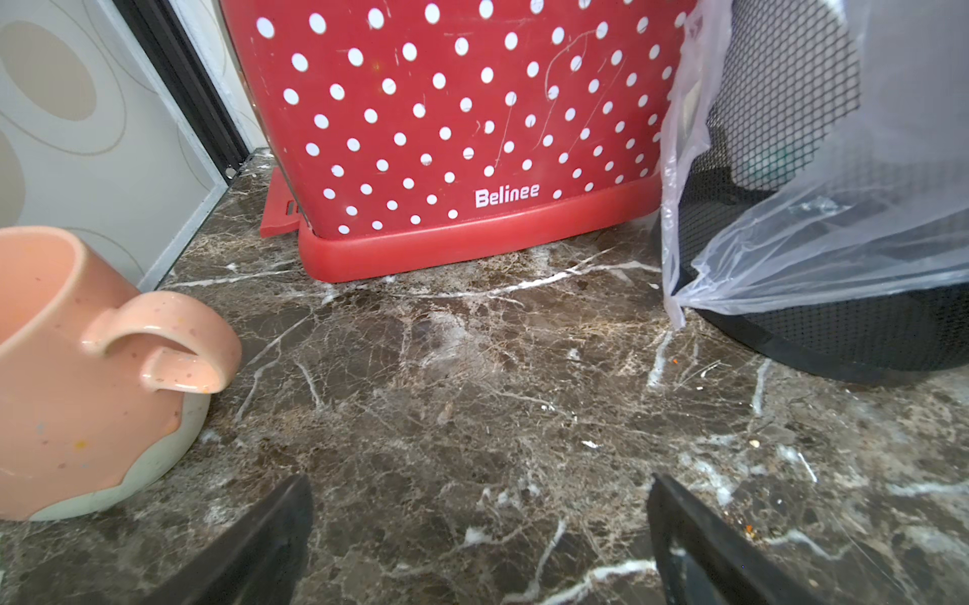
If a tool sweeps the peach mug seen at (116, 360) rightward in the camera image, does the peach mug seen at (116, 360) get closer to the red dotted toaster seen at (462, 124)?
Yes.
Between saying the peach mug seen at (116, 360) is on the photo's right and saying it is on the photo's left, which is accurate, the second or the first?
The second.
